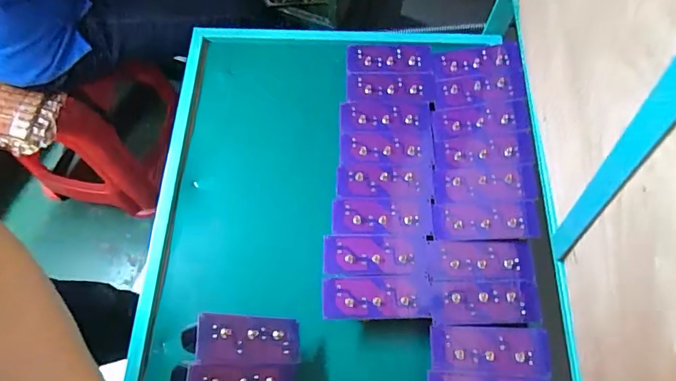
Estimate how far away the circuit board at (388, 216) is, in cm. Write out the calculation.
Edge pixels: (332, 216), (432, 217)
True size ≈ 13.8 cm
Apparent size = √((432 − 332)² + (217 − 216)²) = 100 px
Focal length ≈ 450 px
Distance from the camera = focal length × true size ÷ apparent size = 450 × 13.8 ÷ 100 = 62.1 cm
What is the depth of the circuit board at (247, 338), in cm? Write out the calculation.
Edge pixels: (196, 338), (299, 342)
True size ≈ 12.2 cm
Apparent size = √((299 − 196)² + (342 − 338)²) = 103 px
Distance from the camera = focal length × true size ÷ apparent size = 450 × 12.2 ÷ 103 = 53.3 cm
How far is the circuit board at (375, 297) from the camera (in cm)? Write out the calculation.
Edge pixels: (322, 298), (429, 296)
True size ≈ 13.7 cm
Apparent size = √((429 − 322)² + (298 − 296)²) = 107 px
Distance from the camera = focal length × true size ÷ apparent size = 450 × 13.7 ÷ 107 = 57.6 cm
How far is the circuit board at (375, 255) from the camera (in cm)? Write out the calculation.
Edge pixels: (323, 255), (426, 255)
True size ≈ 13.7 cm
Apparent size = 426 − 323 = 103 px
Distance from the camera = focal length × true size ÷ apparent size = 450 × 13.7 ÷ 103 = 59.9 cm
